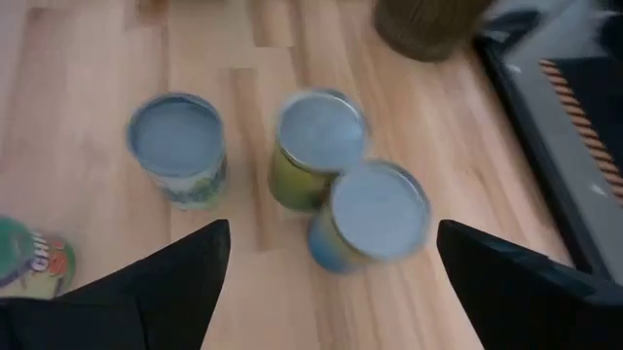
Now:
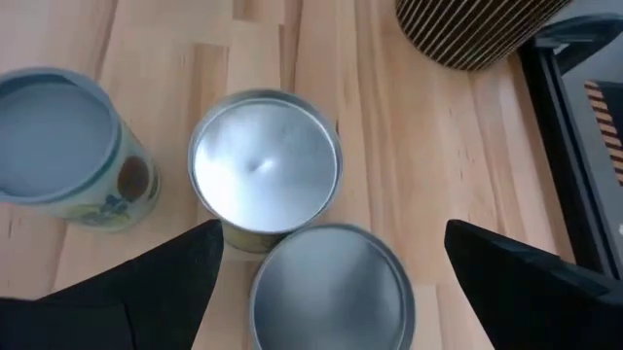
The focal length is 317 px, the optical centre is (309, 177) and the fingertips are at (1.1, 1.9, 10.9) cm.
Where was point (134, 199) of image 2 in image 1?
[222, 180]
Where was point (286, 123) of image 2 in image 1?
[328, 109]
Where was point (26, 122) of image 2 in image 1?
[164, 129]
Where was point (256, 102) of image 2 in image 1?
[308, 98]
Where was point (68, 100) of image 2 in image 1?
[186, 113]
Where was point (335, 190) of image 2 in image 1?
[364, 144]
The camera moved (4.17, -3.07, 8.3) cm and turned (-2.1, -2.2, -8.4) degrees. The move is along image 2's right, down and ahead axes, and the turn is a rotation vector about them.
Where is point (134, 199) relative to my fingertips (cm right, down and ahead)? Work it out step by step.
Same point in image 1: (222, 180)
Lens distortion: small
With the camera's turn undone = (222, 180) rotated by (2.1, 2.2, 8.4) degrees = (236, 157)
Shift in x = 236 - 134 = 102 px
Pixels from centre = 236 - 309 = -73 px
Depth = (focal length · move right - pixels from centre · move ahead) / shift = (317 · 4.17 - (-73) · 8.3) / 102 = (1321.89 - (-605.9)) / 102 = 1927.79 / 102 = 18.9 cm
Right of the camera = (x - centre x) · depth / focal length = (134 - 309) · 18.9 / 317 = -10.4 cm
Down from the camera = (y - centre y) · depth / focal length = (199 - 177) · 18.9 / 317 = 1.3 cm
Offset = (right, down, depth) - fingertips = (-10.4, 1.3, 18.9) - (1.1, 1.9, 10.9) = (-11.5, -0.6, 8.0) cm
Between the fingers? no
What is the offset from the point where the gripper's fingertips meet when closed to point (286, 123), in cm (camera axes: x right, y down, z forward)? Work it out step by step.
Same point in image 1: (328, 109)
Lens distortion: small
With the camera's turn undone = (328, 109) rotated by (2.1, 2.2, 8.4) degrees = (351, 101)
Shift in x = 351 - 286 = 65 px
Pixels from centre = 351 - 309 = 42 px
Depth = (focal length · move right - pixels from centre · move ahead) / shift = (317 · 4.17 - 42 · 8.3) / 65 = (1321.89 - 348.6) / 65 = 973.29 / 65 = 15.0 cm
Right of the camera = (x - centre x) · depth / focal length = (286 - 309) · 15.0 / 317 = -1.1 cm
Down from the camera = (y - centre y) · depth / focal length = (123 - 177) · 15.0 / 317 = -2.6 cm
Offset = (right, down, depth) - fingertips = (-1.1, -2.6, 15.0) - (1.1, 1.9, 10.9) = (-2.2, -4.5, 4.1) cm
Between the fingers? no
